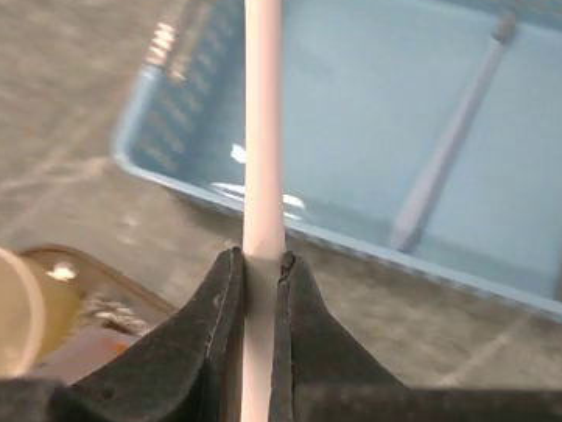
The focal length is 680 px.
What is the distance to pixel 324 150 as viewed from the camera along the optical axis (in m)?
0.452

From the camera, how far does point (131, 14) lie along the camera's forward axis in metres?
0.499

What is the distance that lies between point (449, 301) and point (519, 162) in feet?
0.332

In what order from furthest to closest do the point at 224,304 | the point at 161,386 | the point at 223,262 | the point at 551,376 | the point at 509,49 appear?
the point at 509,49
the point at 551,376
the point at 223,262
the point at 224,304
the point at 161,386

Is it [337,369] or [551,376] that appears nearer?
[337,369]

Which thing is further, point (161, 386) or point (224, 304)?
point (224, 304)

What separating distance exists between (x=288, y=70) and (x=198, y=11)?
8.3 centimetres

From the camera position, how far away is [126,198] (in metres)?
0.463

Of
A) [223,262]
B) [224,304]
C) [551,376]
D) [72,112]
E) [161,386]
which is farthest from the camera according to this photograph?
[72,112]

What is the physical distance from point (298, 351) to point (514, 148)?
382mm

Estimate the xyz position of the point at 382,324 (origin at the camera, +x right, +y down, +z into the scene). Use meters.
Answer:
(0.063, 0.070, 0.422)

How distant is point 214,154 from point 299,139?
59 millimetres

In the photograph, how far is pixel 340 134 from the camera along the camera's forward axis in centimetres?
45.3

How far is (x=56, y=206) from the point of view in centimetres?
46.8

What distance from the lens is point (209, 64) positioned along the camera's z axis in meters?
0.451

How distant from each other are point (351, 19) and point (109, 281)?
24.3 centimetres

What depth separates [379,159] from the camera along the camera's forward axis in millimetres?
445

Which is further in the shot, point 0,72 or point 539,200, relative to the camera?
point 0,72

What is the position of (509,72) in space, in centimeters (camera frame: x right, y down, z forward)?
(15.5, -9.4, 45.0)

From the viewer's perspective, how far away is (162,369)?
0.084 m

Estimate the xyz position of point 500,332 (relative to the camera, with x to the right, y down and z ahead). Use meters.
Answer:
(0.134, 0.074, 0.412)

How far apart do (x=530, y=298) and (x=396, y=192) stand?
128mm

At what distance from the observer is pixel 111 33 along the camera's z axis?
49.7 cm
